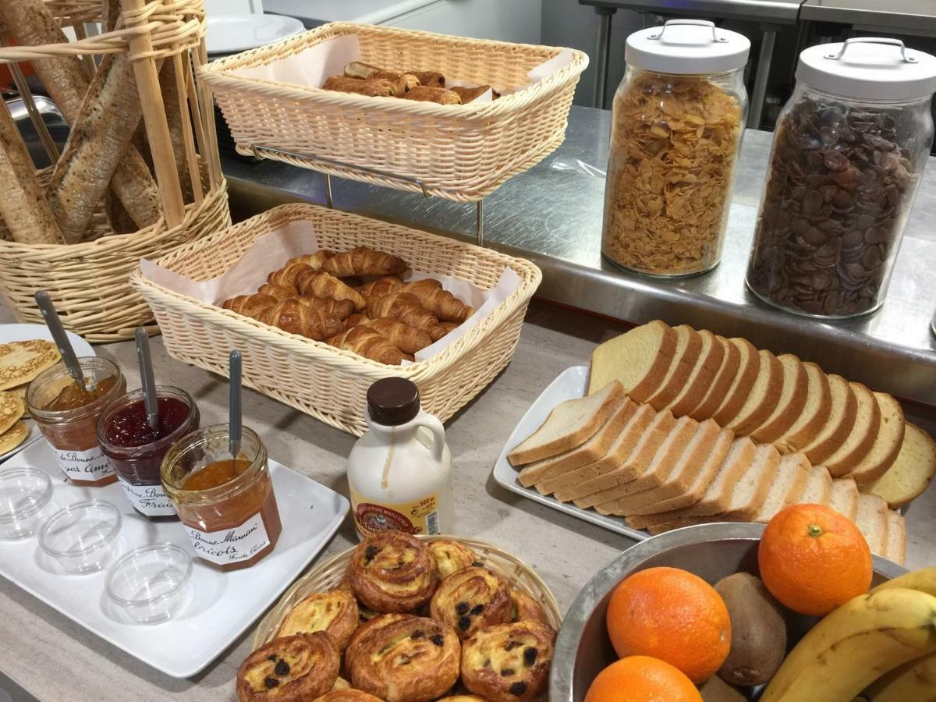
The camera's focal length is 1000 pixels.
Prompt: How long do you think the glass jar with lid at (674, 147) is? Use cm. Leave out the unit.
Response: 23.9

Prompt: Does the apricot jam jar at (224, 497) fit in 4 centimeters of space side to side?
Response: no

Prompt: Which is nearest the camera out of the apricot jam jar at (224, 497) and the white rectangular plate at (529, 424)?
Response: apricot jam jar

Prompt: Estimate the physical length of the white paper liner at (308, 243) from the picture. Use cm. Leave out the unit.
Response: 38.7

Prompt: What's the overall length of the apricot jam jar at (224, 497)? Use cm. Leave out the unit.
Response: 11.0

